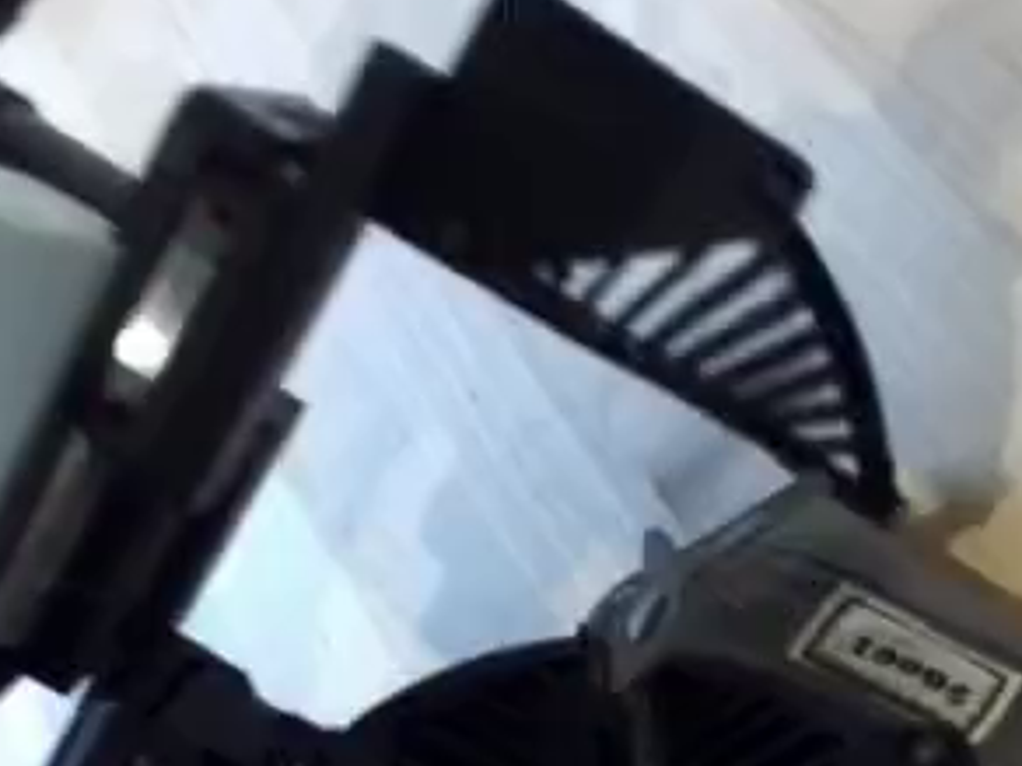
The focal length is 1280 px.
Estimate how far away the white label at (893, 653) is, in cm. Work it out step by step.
True size ≈ 3.5 cm
Edge pixels: (814, 614), (1005, 710)
Apparent size = √((1005 - 814)² + (710 - 614)²) = 214 px
Distance = focal length × true size / apparent size = 1280 × 3.5 / 214 = 20.9 cm
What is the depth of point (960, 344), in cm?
26.0
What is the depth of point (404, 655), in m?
0.34
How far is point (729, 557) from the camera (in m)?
0.23
